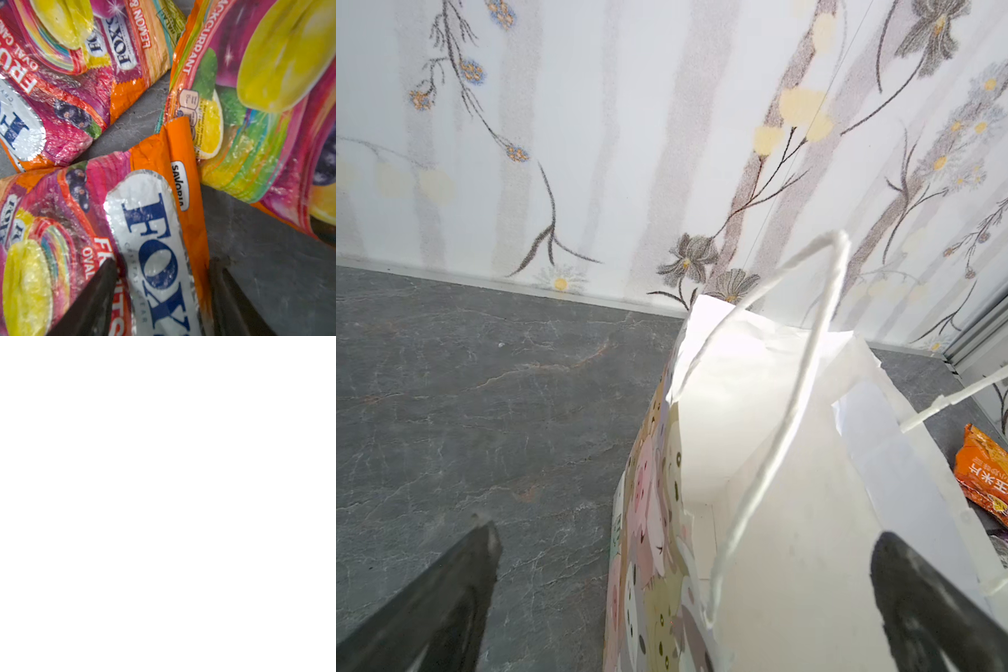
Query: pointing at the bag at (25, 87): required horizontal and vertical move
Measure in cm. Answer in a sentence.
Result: Centering the claw on the bag at (25, 87) means moving it 8.0 cm left and 7.4 cm up.
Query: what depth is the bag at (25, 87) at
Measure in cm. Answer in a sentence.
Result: Measured from the camera, the bag at (25, 87) is 11.3 cm away.
